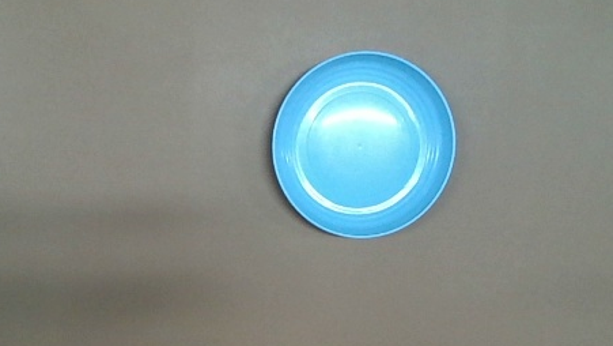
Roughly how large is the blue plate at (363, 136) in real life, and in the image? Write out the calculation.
Actual span ≈ 19.5 cm
Edge pixels: (363, 52), (363, 237)
Span in pixels = 237 − 52 = 185 px
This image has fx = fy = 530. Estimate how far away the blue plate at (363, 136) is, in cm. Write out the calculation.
Distance from the camera = focal length × actual span / span in pixels = 530 × 19.5 / 185 = 55.9 cm
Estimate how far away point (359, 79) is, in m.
0.56
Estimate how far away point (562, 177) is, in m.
0.59
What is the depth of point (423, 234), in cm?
59.4
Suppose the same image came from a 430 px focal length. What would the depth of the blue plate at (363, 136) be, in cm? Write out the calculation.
Distance from the camera = focal length × actual span / span in pixels = 430 × 19.5 / 185 = 45.3 cm
